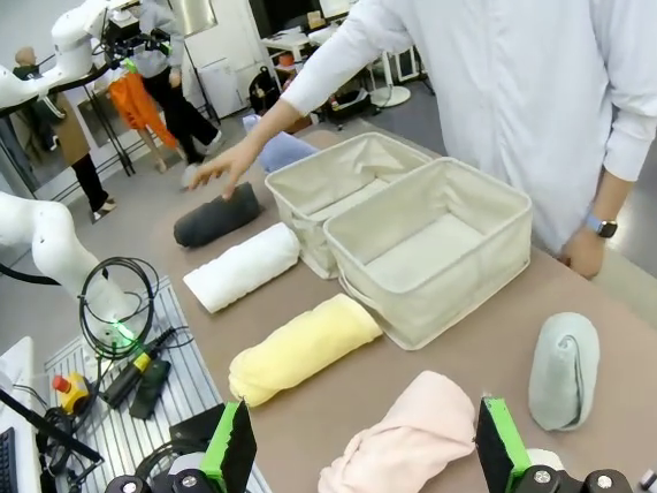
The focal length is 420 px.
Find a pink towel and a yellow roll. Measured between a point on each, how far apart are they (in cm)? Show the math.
Pink towel: pixel (426, 432), depth ≈ 45.8 cm
Yellow roll: pixel (326, 333), depth ≈ 59.8 cm
Gap in the image plane ≈ 16.2 cm
Depth gap = 59.8 − 45.8 = 14.0 cm
Total distance = √(gap in the image plane² + depth gap²) = √(16.2² + 14.0²) = 21.4 cm
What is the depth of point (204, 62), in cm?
362.2
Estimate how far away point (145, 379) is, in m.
0.850
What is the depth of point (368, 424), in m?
0.563
